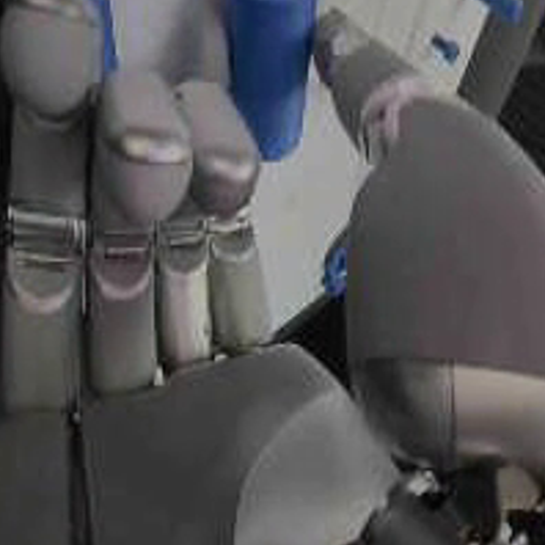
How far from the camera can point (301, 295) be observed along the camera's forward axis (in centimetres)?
37.2

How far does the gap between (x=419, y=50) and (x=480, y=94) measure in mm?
293

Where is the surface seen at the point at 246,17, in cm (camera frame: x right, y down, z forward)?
(-0.9, -6.5, 10.5)

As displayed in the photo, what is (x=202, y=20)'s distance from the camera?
0.115 metres

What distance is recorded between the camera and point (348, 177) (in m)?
0.275

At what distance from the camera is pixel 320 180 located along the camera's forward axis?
247 millimetres

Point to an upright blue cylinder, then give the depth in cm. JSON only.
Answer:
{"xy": [271, 42], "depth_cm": 11.0}

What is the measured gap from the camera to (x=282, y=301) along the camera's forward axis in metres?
0.343

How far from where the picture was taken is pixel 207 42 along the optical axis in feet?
0.404

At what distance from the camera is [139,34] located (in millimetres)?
105

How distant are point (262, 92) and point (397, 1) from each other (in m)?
0.113

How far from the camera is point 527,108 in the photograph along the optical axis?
1691mm

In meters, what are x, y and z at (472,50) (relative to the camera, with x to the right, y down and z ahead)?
(0.206, -0.167, 0.309)
